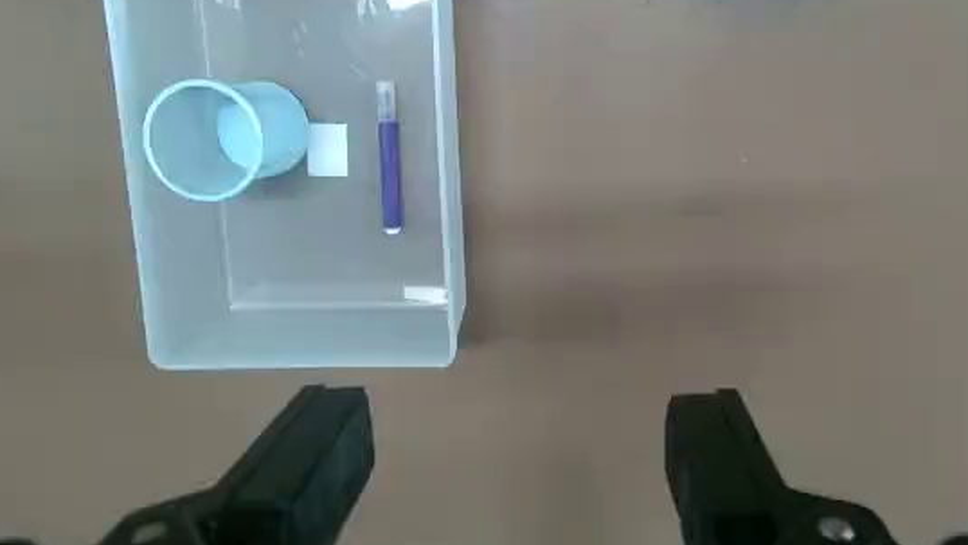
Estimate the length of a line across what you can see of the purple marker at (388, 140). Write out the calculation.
Physical span ≈ 13.3 cm
Edges: (386, 81), (393, 234)
Span in the image = sqrt((393 - 386)^2 + (234 - 81)^2) = 153 px
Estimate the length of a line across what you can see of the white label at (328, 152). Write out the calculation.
Physical span ≈ 4.4 cm
Edges: (328, 125), (328, 175)
Span in the image = 175 - 125 = 50 px
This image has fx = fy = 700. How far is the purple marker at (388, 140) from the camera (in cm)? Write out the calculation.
Depth = focal length * physical span / span in the image = 700 * 13.3 / 153 = 60.8 cm
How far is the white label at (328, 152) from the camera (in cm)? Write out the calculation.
Depth = focal length * physical span / span in the image = 700 * 4.4 / 50 = 61.6 cm
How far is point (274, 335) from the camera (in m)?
0.594
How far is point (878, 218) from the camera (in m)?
0.609
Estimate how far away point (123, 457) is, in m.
0.662
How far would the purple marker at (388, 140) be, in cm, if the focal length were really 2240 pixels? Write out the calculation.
Depth = focal length * physical span / span in the image = 2240 * 13.3 / 153 = 194.7 cm
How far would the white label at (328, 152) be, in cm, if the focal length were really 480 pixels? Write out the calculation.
Depth = focal length * physical span / span in the image = 480 * 4.4 / 50 = 42.2 cm
